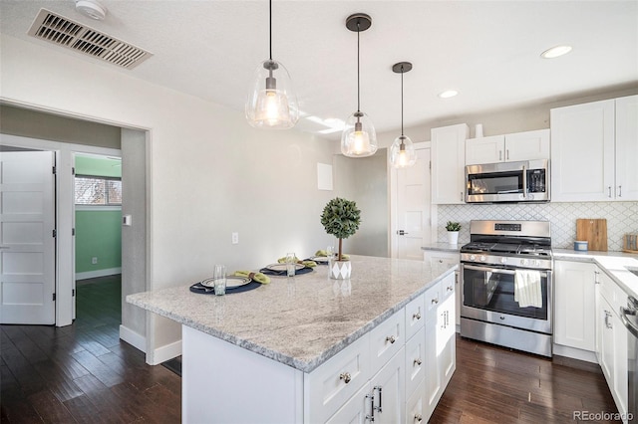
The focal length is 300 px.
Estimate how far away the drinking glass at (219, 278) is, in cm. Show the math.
Edge pixels: (220, 264), (219, 295)
Actual span ≈ 15.8 cm
Apparent span = √((220 - 219)² + (295 - 264)²) = 31 px
Depth = focal length · actual span / apparent span = 300 · 15.8 / 31 = 152.9 cm
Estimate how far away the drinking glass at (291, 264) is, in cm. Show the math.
Edge pixels: (291, 252), (291, 276)
Actual span ≈ 15.8 cm
Apparent span = 276 - 252 = 24 px
Depth = focal length · actual span / apparent span = 300 · 15.8 / 24 = 197.5 cm
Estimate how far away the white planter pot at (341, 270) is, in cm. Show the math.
Edge pixels: (329, 269), (351, 269)
Actual span ≈ 13.7 cm
Apparent span = 351 - 329 = 22 px
Depth = focal length · actual span / apparent span = 300 · 13.7 / 22 = 186.8 cm
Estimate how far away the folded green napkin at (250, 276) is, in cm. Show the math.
Edge pixels: (235, 271), (270, 281)
Actual span ≈ 21.4 cm
Apparent span = √((270 - 235)² + (281 - 271)²) = 36 px
Depth = focal length · actual span / apparent span = 300 · 21.4 / 36 = 178.3 cm
